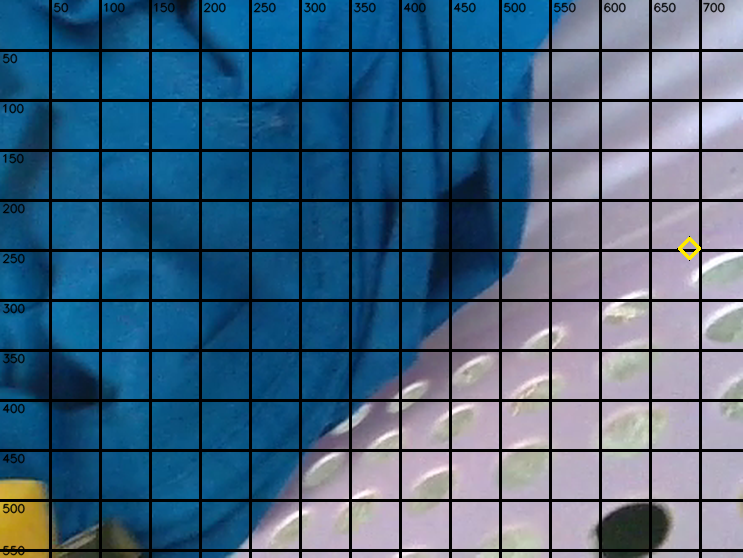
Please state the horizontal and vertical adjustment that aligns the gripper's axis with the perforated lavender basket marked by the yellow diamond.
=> Right by 6.6 cm, up by 2.1 cm.
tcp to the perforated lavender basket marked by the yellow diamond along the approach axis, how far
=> 3.7 cm.
